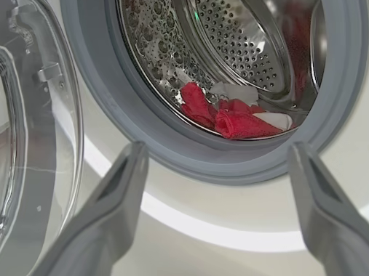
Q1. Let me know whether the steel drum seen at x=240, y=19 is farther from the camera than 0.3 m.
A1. Yes

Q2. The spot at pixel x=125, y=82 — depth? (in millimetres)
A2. 439 mm

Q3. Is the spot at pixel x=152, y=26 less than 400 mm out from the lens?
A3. No

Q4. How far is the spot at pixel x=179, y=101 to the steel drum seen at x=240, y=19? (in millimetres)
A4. 260 mm

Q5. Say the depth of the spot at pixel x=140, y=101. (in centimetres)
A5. 44.5 cm

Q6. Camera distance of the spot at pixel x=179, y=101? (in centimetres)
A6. 48.1 cm

